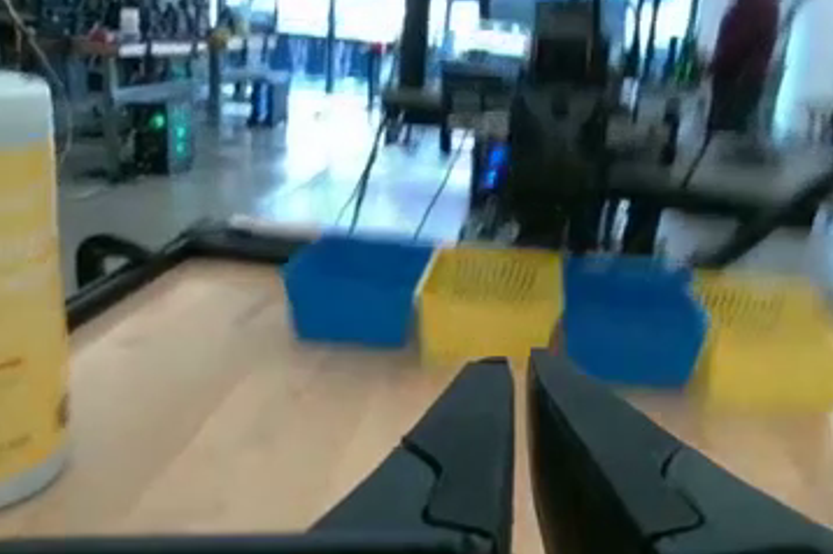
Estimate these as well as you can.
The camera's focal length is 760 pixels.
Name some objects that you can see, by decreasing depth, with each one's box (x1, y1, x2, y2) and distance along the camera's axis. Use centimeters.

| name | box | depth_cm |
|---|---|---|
| black computer tower | [126, 98, 193, 175] | 499.5 |
| blue plastic basket | [282, 235, 433, 349] | 59.0 |
| blue plastic basket | [563, 258, 707, 389] | 54.8 |

